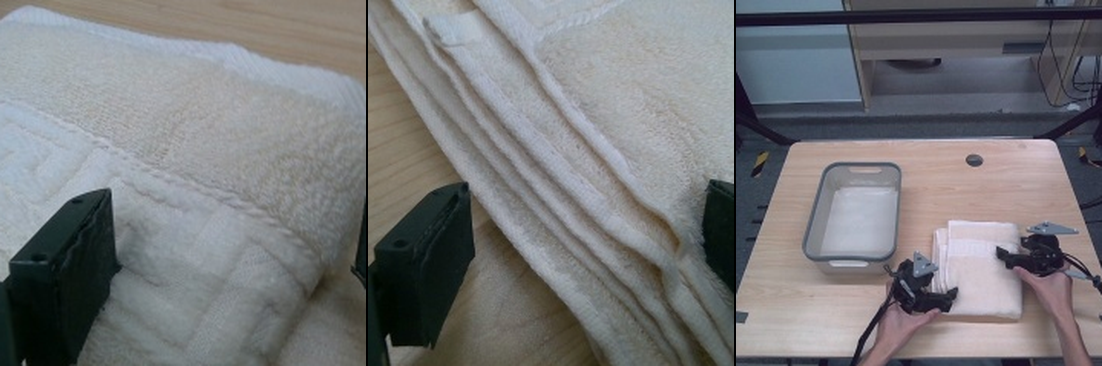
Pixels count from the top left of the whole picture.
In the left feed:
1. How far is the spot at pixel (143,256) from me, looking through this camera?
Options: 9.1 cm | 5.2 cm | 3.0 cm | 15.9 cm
9.1 cm
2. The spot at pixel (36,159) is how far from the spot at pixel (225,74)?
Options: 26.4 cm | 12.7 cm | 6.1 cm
6.1 cm
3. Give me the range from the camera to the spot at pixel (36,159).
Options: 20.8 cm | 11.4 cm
11.4 cm
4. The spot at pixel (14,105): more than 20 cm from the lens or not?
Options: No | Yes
No
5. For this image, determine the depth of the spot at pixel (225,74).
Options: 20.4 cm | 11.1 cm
11.1 cm
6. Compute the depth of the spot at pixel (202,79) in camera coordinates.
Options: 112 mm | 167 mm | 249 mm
112 mm
